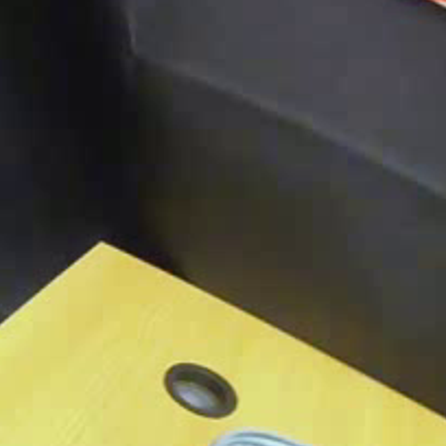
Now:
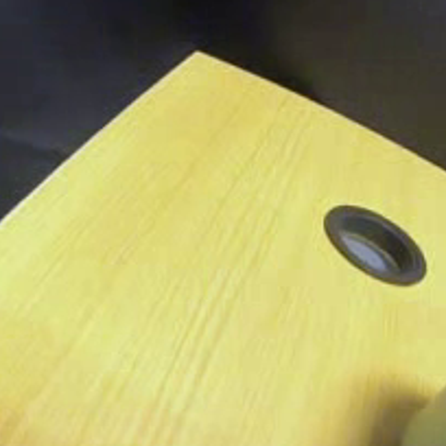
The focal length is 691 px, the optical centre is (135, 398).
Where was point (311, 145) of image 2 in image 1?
[169, 317]
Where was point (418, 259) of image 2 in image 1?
[233, 398]
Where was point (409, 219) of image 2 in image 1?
[234, 369]
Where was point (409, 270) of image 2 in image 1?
[225, 406]
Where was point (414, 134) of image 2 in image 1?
[256, 301]
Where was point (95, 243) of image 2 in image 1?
[1, 384]
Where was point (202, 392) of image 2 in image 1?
out of view
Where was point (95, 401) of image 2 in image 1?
out of view
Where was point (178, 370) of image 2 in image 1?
out of view
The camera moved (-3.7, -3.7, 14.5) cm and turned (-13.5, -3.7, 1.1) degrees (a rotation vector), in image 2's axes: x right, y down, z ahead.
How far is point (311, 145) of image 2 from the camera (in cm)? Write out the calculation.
In image 1: (169, 317)
Lens distortion: too large to triangulate
Estimated depth ~ 31.8 cm
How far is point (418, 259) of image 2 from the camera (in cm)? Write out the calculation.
In image 1: (233, 398)
Lens distortion: too large to triangulate
Estimated depth ~ 28.8 cm
